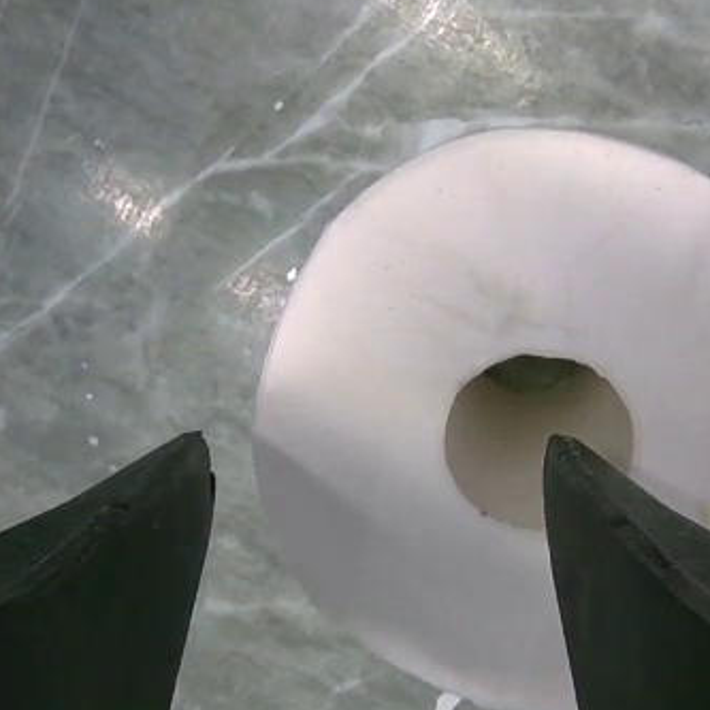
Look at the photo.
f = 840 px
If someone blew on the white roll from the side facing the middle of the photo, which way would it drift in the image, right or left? Right
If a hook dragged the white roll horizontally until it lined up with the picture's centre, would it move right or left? Left
